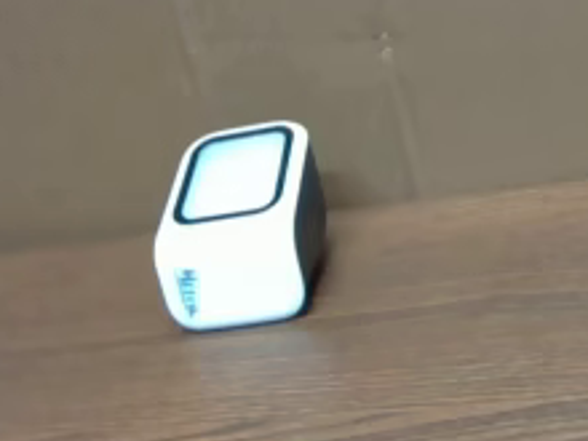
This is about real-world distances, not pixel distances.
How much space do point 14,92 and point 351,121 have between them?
27.6 cm

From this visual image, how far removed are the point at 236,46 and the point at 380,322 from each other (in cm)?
25.5

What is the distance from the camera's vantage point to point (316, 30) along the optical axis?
628mm

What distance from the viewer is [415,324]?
1.620ft

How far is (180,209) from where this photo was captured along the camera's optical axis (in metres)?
0.567

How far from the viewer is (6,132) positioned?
75.8cm

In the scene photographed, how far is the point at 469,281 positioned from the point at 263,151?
0.162m

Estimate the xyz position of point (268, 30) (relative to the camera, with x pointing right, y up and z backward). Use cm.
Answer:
(-1.5, 13.7, -64.1)

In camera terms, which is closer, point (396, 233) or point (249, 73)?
point (396, 233)

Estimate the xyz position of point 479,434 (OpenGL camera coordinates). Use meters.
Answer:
(0.086, -0.098, -0.389)

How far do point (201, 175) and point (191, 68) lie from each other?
0.126 meters

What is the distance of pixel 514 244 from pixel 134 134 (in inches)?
12.84

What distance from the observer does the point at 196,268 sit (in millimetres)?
538

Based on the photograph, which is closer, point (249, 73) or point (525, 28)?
point (525, 28)

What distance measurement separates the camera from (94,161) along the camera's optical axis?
2.438 feet

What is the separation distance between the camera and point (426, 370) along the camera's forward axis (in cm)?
44.9

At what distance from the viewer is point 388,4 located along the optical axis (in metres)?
0.601

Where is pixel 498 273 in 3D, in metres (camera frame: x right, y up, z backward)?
(0.126, -0.033, -0.518)

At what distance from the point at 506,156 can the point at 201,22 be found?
0.243 meters

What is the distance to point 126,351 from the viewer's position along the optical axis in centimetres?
56.5
